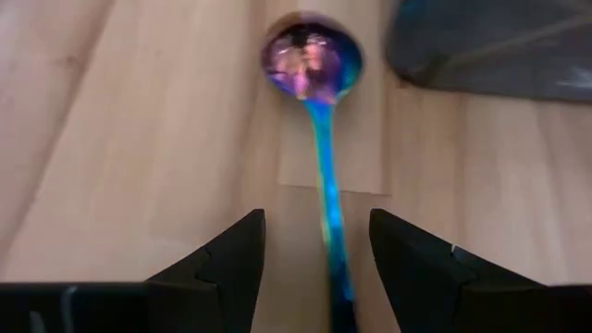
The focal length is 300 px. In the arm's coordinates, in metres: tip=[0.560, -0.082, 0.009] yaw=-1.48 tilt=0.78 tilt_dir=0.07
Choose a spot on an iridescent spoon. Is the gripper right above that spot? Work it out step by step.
Iridescent spoon: pixel (318, 139)
Spot straight below the gripper: (321, 221)
Error right in the picture ~ 0.000 m
Error up in the picture ~ 0.033 m
Picture right, in the arm's axes = (cos(yaw), sin(yaw)) = (cos(-1.48), sin(-1.48)) = (0.091, -0.996)
Picture up, in the arm's axes = (-sin(yaw), cos(yaw)) = (0.996, 0.091)
Move = error right * picture right + error up * picture up = 0.000 * (0.091, -0.996) + 0.033 * (0.996, 0.091) = (0.033, 0.003) m
Goal = tip + move = (0.560, -0.082) + (0.033, 0.003) = (0.593, -0.079) m
Distance to move = sqrt(0.033**2 + 0.003**2) = 0.033 m
Lined up (within 0.02 m)? 0.033 >= 0.02, so no
